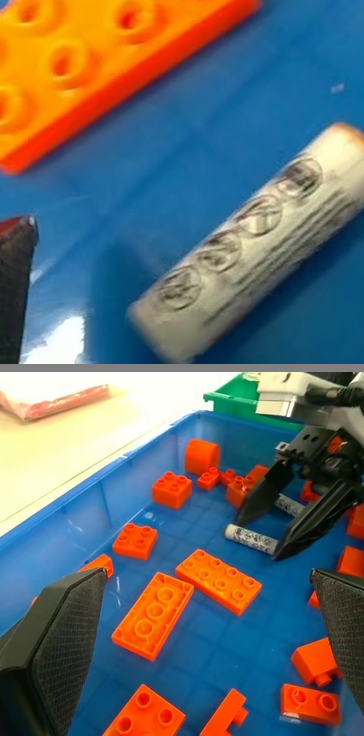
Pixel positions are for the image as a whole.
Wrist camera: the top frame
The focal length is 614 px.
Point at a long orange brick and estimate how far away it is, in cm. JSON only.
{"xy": [98, 25], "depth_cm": 12.8}
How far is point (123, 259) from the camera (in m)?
0.122
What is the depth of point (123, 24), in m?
0.125
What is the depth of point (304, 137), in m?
0.119
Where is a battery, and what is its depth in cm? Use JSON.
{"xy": [262, 240], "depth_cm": 10.4}
